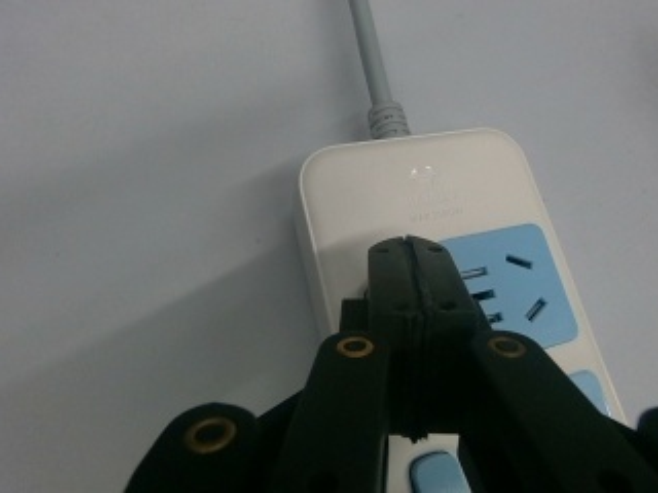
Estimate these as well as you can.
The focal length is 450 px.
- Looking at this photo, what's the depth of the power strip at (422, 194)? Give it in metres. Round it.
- 0.12 m
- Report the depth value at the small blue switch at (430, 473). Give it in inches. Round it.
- 4 in
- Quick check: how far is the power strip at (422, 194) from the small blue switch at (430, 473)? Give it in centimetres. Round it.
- 7 cm
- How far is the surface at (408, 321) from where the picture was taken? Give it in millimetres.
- 76 mm
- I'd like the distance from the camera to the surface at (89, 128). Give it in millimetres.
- 148 mm
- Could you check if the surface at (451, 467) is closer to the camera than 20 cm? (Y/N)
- Y
